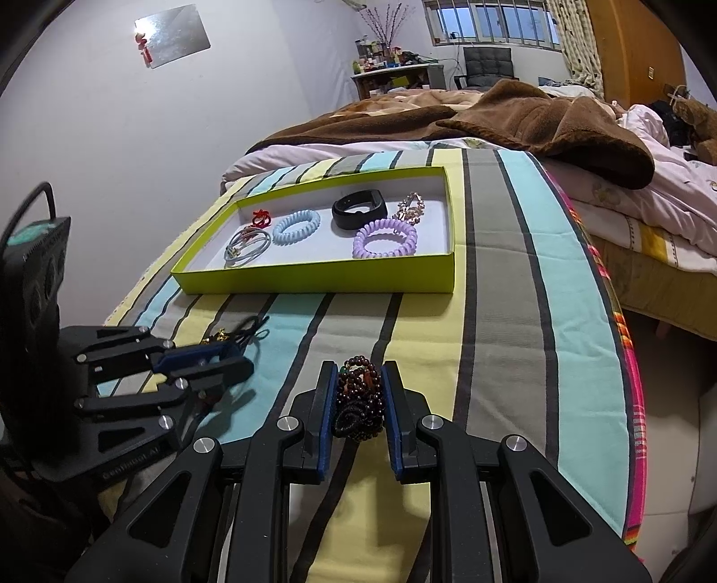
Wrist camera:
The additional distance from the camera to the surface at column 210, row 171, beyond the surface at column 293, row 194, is 89.7 cm.
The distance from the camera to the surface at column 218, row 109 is 110.7 cm.
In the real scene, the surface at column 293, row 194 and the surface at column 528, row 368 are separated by 30.7 cm, point to point.
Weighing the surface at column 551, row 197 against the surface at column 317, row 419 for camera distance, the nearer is the surface at column 317, row 419.
